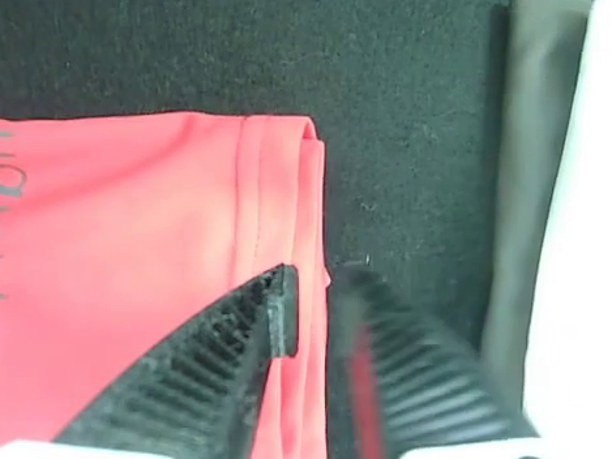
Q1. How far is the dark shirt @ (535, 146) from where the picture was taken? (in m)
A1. The camera is separated from the dark shirt @ (535, 146) by 0.182 meters.

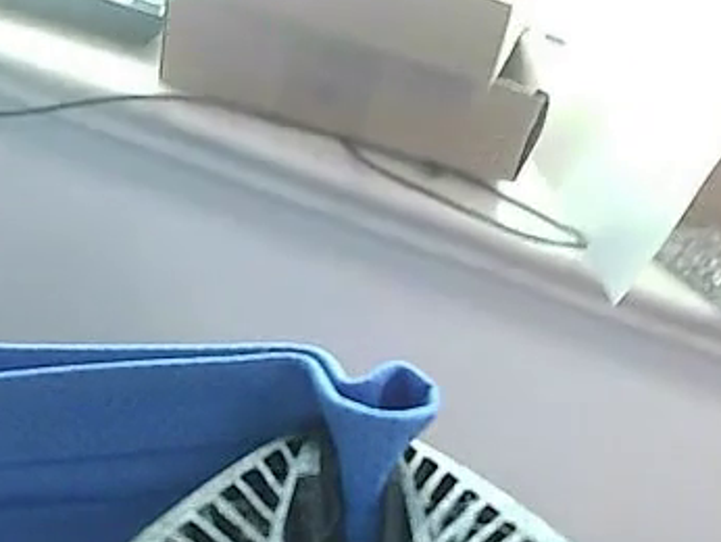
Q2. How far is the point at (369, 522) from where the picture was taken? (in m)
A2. The camera is separated from the point at (369, 522) by 0.129 meters.

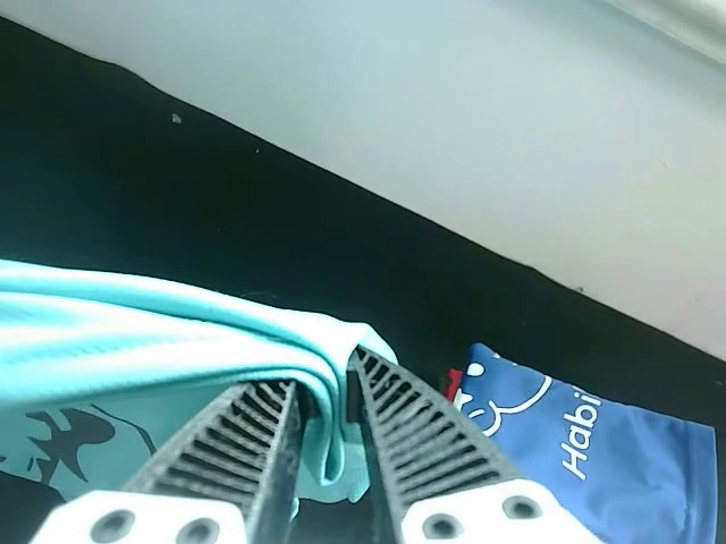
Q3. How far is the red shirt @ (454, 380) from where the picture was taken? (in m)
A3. The camera is separated from the red shirt @ (454, 380) by 0.381 meters.

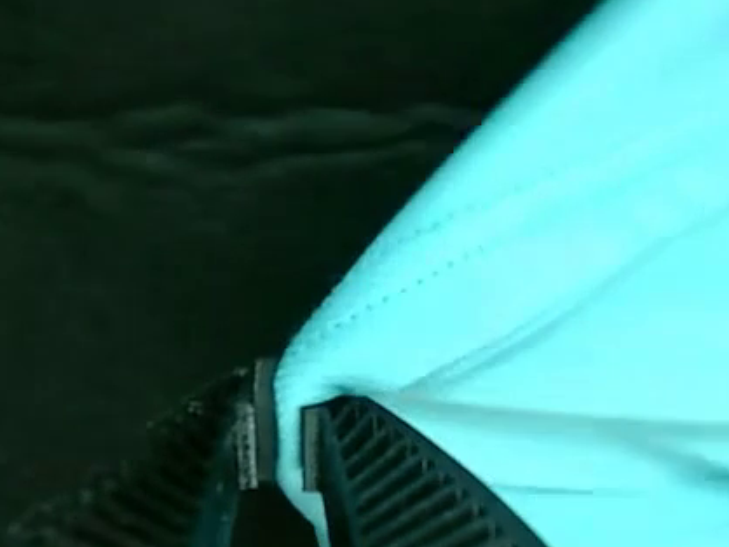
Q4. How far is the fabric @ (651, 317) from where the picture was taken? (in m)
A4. The camera is separated from the fabric @ (651, 317) by 0.153 meters.

